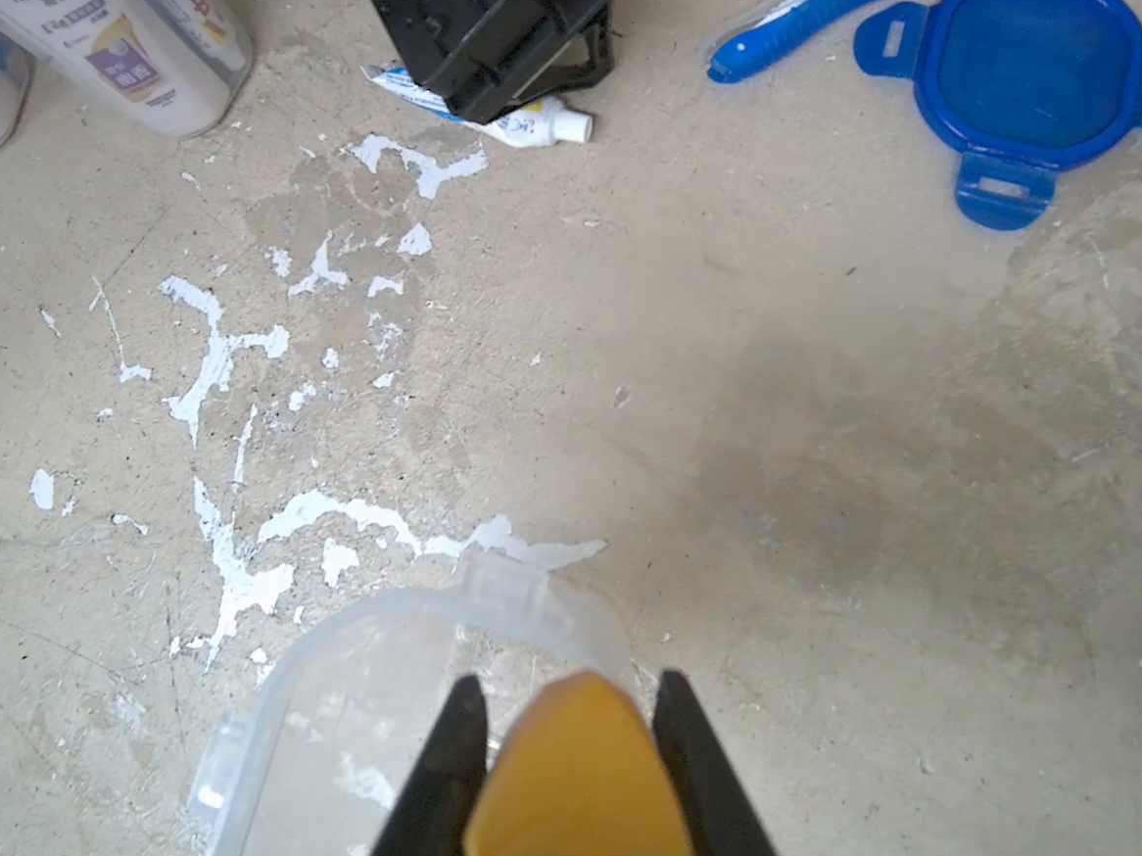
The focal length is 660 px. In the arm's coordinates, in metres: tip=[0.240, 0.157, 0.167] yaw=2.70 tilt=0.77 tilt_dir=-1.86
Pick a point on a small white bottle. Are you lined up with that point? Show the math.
Small white bottle: at (577, 819)
Going straight down, the gripper lands at: (566, 712)
Offset right in the image ≈ 0.005 m
Offset up in the image ≈ -0.004 m
Image right, in the arm's axes = (cos(yaw), sin(yaw)) = (cos(2.70), sin(2.70)) = (-0.904, 0.427)
Image up, in the arm's axes = (-sin(yaw), cos(yaw)) = (-0.427, -0.904)
Move = offset right × image right + offset up × image up = 0.005 × (-0.904, 0.427) + (-0.004) × (-0.427, -0.904) = (-0.003, 0.006) m
Target = tip + move = (0.240, 0.157) + (-0.003, 0.006) = (0.237, 0.163) m
Length of the move = √((-0.003)² + 0.006²) = 0.007 m
Lined up (within 0.02 m)? 0.007 < 0.02, so yes
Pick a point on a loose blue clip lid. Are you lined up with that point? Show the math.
Loose blue clip lid: at (1032, 68)
Going straight down, the gripper lands at: (566, 712)
Offset right in the image ≈ 0.168 m
Offset up in the image ≈ 0.195 m
Image right, in the arm's axes = (cos(yaw), sin(yaw)) = (cos(2.70), sin(2.70)) = (-0.904, 0.427)
Image up, in the arm's axes = (-sin(yaw), cos(yaw)) = (-0.427, -0.904)
Move = offset right × image right + offset up × image up = 0.168 × (-0.904, 0.427) + 0.195 × (-0.427, -0.904) = (-0.235, -0.105) m
Target = tip + move = (0.240, 0.157) + (-0.235, -0.105) = (0.005, 0.052) m
Length of the move = √((-0.235)² + (-0.105)²) = 0.257 m
Lined up (within 0.02 m)? 0.257 ≥ 0.02, so no
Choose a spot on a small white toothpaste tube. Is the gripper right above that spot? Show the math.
Small white toothpaste tube: at (544, 125)
Going straight down, the gripper lands at: (566, 712)
Offset right in the image ≈ -0.031 m
Offset up in the image ≈ 0.188 m
Image right, in the arm's axes = (cos(yaw), sin(yaw)) = (cos(2.70), sin(2.70)) = (-0.904, 0.427)
Image up, in the arm's axes = (-sin(yaw), cos(yaw)) = (-0.427, -0.904)
Move = offset right × image right + offset up × image up = -0.031 × (-0.904, 0.427) + 0.188 × (-0.427, -0.904) = (-0.052, -0.183) m
Target = tip + move = (0.240, 0.157) + (-0.052, -0.183) = (0.188, -0.026) m
Length of the move = √((-0.052)² + (-0.183)²) = 0.190 m
Lined up (within 0.02 m)? 0.190 ≥ 0.02, so no
